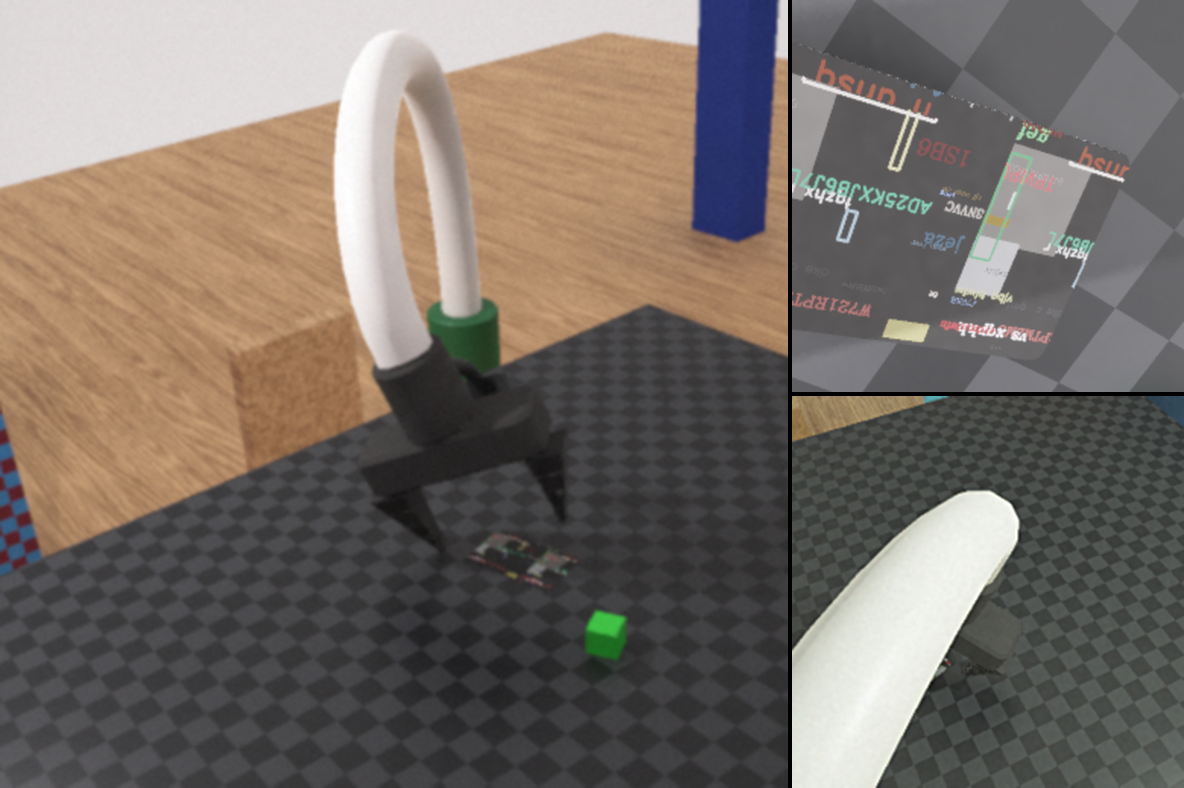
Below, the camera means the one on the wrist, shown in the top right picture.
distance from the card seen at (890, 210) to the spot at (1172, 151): 6.8 cm
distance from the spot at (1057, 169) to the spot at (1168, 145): 2.9 cm
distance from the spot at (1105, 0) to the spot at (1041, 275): 6.0 cm
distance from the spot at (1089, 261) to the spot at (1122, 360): 3.5 cm
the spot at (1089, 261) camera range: 16.0 cm
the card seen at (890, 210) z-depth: 13.2 cm
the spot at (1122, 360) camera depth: 17.8 cm
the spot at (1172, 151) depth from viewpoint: 15.9 cm
